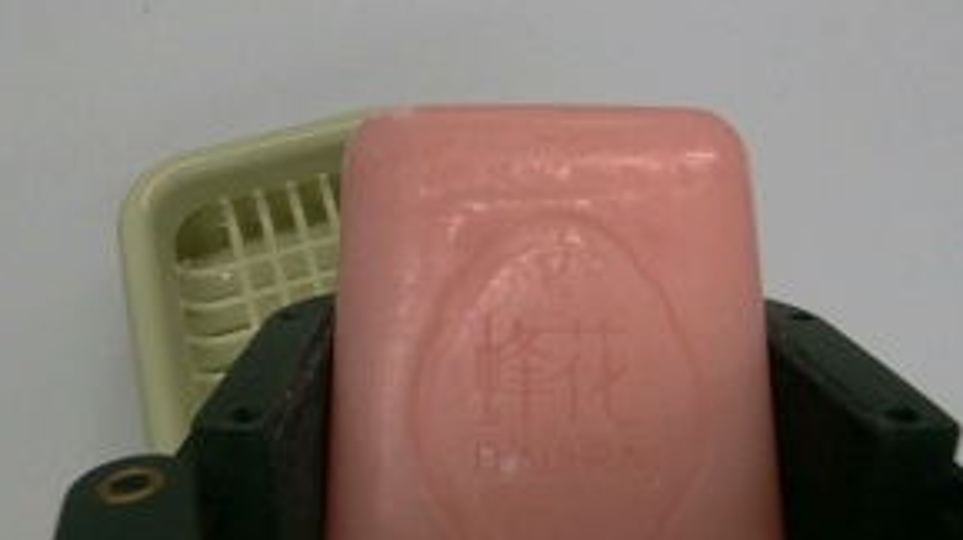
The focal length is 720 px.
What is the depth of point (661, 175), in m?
0.083
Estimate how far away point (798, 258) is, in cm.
21.0
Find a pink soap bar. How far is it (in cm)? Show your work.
Location: (554, 538)
Edges: (334, 406), (768, 406)
Apparent span = 768 - 334 = 434 px
Actual span ≈ 4.9 cm
Depth = focal length * actual span / apparent span = 720 * 4.9 / 434 = 8.1 cm
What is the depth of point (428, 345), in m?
0.079
